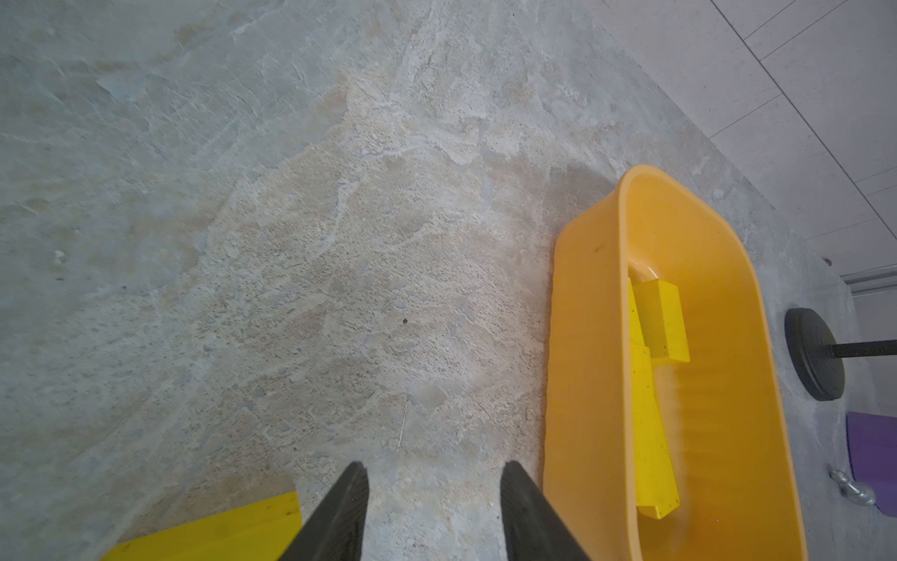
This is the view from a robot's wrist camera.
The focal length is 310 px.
Is the yellow block at column 658, row 302 small enough across to fit a 7.5 cm opening? Answer yes or no. yes
How far does the camera sit from the orange-yellow tub at column 649, row 234 in cm? 25.6
Looking at this photo, what's the depth of the yellow block at column 658, row 302 in cm? 23.8
